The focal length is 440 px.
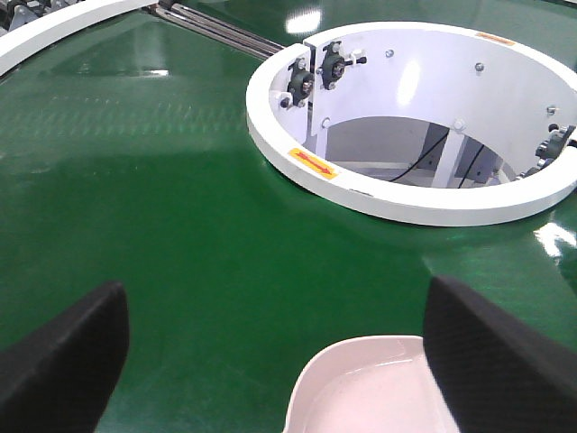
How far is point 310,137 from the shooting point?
1.06 metres

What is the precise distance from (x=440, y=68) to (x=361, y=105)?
0.19 meters

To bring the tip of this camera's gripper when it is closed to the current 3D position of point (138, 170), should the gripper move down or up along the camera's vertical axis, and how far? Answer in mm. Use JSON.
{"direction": "up", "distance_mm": 70}

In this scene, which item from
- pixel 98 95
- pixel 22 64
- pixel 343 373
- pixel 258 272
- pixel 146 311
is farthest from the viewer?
pixel 22 64

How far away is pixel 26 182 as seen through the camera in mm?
634

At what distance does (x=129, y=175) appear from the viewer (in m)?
0.65

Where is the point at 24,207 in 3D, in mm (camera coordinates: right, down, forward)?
(-334, 15, 595)

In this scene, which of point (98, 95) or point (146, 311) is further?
point (98, 95)

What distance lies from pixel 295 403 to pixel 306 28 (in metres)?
0.94

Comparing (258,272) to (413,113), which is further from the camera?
(413,113)

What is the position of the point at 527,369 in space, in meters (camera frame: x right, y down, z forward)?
(0.042, 0.029, 0.075)

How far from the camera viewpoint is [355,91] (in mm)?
1056

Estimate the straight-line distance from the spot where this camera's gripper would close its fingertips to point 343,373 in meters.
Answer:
0.34

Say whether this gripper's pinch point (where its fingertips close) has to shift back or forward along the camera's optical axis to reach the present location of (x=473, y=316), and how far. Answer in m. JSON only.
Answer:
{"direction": "back", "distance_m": 0.026}

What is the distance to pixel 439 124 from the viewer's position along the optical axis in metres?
1.11

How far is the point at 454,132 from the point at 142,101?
0.73 metres

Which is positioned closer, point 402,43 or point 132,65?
point 132,65

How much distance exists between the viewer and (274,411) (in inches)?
15.90

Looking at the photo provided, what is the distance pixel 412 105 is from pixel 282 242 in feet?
2.22

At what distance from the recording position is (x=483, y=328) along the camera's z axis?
3.53 inches

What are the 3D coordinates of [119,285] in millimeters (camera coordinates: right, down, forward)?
(-38, 22, 109)

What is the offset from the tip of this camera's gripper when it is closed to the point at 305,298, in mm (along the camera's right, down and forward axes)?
(31, 83, 375)

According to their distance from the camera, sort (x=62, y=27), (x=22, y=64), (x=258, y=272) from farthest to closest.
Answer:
(x=62, y=27) → (x=22, y=64) → (x=258, y=272)

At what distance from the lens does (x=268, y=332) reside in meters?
0.46

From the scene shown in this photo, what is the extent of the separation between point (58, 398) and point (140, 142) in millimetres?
670

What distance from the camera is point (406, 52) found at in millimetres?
1016

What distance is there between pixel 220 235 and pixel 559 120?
64.7cm
